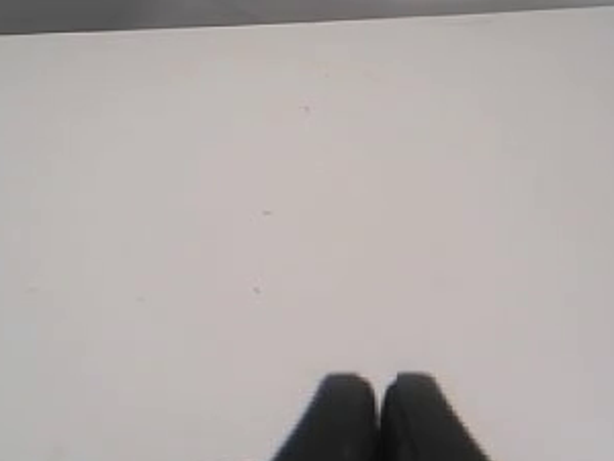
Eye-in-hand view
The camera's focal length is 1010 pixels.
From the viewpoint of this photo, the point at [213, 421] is 37.6 cm away.
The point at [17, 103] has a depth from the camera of 59.8 cm.
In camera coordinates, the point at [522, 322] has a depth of 41.5 cm.
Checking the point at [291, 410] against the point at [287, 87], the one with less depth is the point at [291, 410].
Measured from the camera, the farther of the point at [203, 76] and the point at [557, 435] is the point at [203, 76].
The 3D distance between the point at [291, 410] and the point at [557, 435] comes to 9.8 cm.
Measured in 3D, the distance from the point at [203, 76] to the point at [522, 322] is 28.9 cm.
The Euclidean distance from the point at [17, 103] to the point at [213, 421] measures 29.6 cm.
